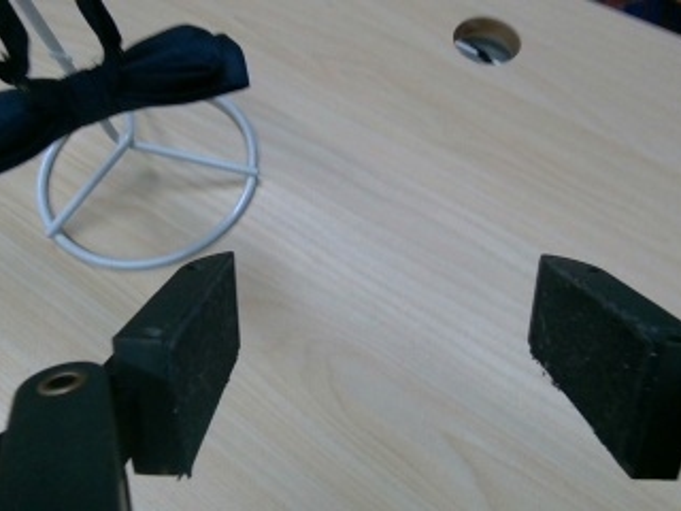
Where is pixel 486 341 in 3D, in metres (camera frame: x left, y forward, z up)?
(-0.078, 0.247, -0.046)

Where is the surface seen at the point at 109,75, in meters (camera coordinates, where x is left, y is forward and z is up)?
(0.080, 0.160, 0.062)

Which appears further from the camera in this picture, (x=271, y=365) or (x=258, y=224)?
(x=258, y=224)

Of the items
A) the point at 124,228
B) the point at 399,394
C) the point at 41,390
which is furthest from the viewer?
the point at 124,228

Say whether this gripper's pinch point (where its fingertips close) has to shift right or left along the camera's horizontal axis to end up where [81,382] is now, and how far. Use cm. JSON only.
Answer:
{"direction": "left", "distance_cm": 4.6}

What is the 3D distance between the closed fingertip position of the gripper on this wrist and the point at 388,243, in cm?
16.0

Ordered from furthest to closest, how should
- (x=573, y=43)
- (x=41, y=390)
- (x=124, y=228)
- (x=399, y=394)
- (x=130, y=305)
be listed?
(x=573, y=43) > (x=124, y=228) > (x=130, y=305) > (x=399, y=394) > (x=41, y=390)

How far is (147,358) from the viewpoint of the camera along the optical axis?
0.067 m

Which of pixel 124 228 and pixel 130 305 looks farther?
pixel 124 228

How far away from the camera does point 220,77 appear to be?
166 millimetres

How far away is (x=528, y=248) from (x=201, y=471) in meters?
0.213

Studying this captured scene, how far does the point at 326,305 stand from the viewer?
255 millimetres

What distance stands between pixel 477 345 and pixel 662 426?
0.180 meters

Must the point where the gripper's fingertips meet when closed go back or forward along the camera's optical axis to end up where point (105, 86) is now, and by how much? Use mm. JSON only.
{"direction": "forward", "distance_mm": 49}

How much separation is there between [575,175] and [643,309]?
0.807 ft

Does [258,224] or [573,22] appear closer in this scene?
[258,224]

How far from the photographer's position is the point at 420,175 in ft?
0.953

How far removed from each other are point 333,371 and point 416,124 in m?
0.171

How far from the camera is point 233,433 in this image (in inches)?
8.97

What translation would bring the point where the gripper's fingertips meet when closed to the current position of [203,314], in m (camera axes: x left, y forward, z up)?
(0.033, -0.033, -0.004)

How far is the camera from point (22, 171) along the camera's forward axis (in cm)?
29.3

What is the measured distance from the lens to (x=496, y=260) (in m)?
0.267

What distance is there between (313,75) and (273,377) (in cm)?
20.9

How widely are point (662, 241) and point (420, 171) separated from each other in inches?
5.90

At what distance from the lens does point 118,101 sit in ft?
0.541

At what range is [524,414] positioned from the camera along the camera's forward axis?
231 millimetres

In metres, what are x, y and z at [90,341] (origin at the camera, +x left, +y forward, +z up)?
(0.134, 0.247, -0.046)
